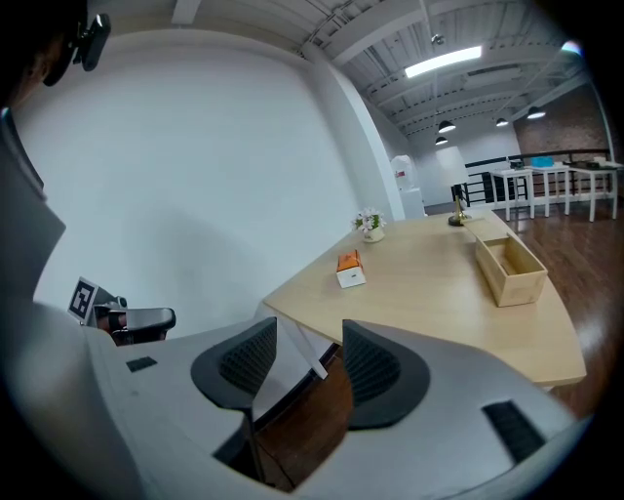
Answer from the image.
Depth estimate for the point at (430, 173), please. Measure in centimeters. 380.1 cm
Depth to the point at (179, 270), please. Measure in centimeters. 47.4 cm
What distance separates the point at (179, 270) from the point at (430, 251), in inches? 39.4 in
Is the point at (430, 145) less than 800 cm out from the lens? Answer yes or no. yes
